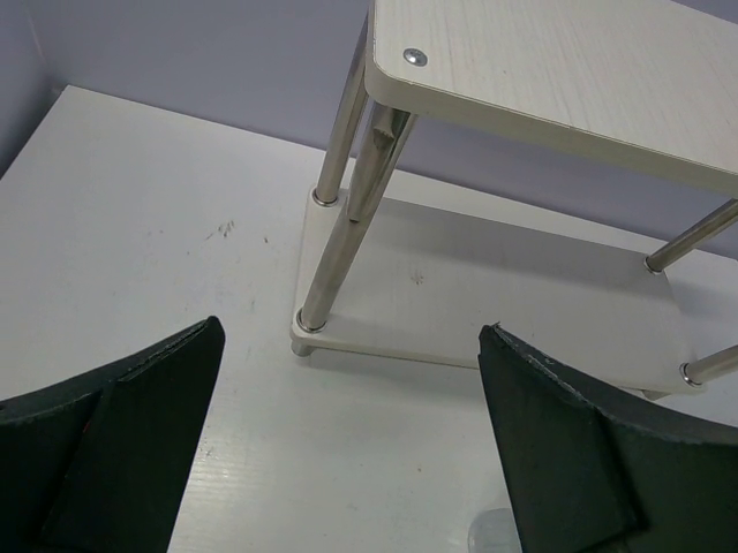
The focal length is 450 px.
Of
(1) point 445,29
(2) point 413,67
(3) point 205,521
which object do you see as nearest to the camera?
(2) point 413,67

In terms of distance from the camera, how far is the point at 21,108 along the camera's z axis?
0.538 m

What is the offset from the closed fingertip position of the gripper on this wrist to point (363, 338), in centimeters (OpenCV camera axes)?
(0.2, 4.0, 29.5)

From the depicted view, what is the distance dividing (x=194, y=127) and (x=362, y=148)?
17.51 inches

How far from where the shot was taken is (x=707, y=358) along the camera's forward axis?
51.1 cm

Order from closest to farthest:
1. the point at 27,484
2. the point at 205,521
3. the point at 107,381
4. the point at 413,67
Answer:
1. the point at 27,484
2. the point at 107,381
3. the point at 413,67
4. the point at 205,521

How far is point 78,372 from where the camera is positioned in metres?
0.420

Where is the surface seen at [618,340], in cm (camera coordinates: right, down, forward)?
(29.9, 7.3, 53.3)

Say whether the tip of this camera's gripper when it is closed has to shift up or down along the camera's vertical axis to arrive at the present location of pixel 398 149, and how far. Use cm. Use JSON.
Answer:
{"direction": "up", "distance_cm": 9.0}

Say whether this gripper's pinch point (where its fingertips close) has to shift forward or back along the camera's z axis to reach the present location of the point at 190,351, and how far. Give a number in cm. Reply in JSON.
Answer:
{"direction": "back", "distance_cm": 2.5}

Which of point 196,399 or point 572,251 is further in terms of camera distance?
point 572,251

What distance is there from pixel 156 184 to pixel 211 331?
0.475 metres

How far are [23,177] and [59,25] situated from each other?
0.615ft

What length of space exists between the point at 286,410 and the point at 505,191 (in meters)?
0.467

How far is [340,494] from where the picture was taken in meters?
0.428

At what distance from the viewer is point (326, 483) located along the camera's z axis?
429 millimetres

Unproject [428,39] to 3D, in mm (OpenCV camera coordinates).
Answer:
(30, -118, 221)

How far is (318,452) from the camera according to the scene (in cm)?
44.2

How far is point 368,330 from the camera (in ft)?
1.477

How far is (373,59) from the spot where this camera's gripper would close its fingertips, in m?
0.129

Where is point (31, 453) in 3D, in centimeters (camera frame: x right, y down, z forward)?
(-5.0, 2.6, 6.6)

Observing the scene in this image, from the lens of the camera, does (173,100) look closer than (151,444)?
No

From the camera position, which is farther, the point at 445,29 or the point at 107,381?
the point at 445,29

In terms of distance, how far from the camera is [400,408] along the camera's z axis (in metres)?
0.487

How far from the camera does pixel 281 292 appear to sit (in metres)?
0.519

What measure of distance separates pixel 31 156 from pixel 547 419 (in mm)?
631

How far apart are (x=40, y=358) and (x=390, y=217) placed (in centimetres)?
38.2
